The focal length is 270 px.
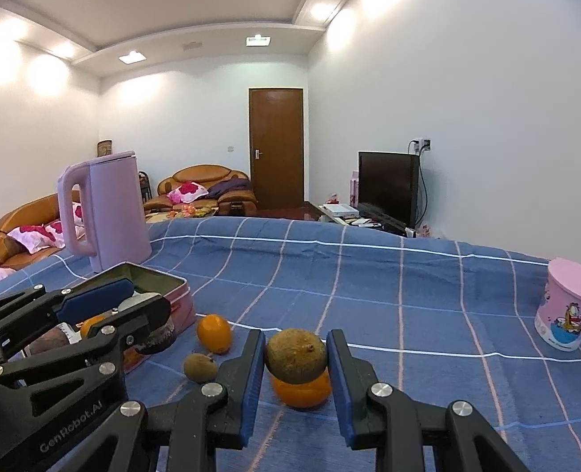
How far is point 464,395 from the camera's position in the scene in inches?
6.43

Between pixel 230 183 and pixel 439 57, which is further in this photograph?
pixel 230 183

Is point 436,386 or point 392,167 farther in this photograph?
point 392,167

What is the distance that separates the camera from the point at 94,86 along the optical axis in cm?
318.4

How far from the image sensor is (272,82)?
3961 mm

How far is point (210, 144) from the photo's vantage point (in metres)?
4.030

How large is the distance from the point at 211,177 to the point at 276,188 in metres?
1.113

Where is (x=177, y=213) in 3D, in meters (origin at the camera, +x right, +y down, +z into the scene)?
(-0.899, -0.197, 2.058)

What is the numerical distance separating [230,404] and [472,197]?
56.87 inches

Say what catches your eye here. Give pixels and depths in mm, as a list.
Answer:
- orange [302, 390]: 165 mm
- brown round fruit [296, 356]: 100 mm

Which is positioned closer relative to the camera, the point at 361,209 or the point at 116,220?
the point at 116,220

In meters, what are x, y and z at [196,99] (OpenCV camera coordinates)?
(-1.478, -2.226, 3.806)

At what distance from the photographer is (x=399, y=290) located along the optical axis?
0.337 metres

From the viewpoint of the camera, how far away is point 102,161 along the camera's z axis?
14.96 inches

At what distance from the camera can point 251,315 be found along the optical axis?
0.299 meters

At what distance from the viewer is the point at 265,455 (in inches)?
5.29

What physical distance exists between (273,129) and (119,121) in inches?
103.01

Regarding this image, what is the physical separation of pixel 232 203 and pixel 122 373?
10.966 feet
